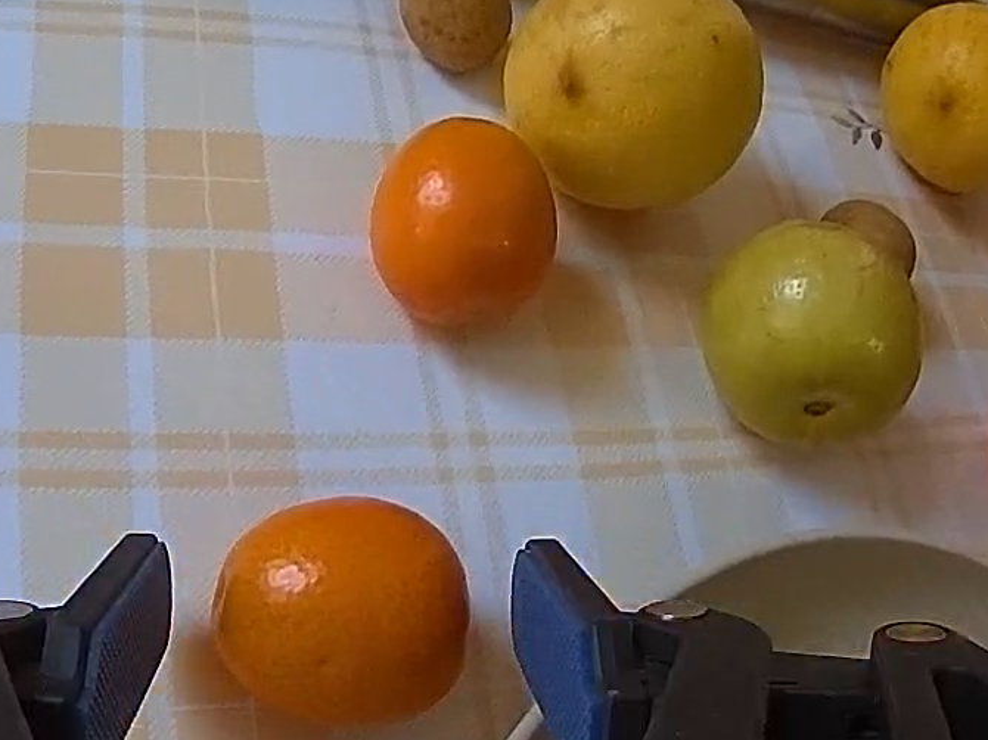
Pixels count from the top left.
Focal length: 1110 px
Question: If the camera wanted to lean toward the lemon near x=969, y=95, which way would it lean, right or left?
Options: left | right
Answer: right

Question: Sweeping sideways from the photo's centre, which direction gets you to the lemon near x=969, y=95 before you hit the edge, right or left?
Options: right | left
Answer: right

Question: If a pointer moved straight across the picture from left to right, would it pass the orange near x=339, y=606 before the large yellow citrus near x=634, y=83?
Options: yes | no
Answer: yes

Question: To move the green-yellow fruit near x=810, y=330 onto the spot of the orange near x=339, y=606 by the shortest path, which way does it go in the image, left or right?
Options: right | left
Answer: left

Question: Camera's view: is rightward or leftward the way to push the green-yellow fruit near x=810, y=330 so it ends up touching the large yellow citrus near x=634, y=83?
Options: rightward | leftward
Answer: leftward

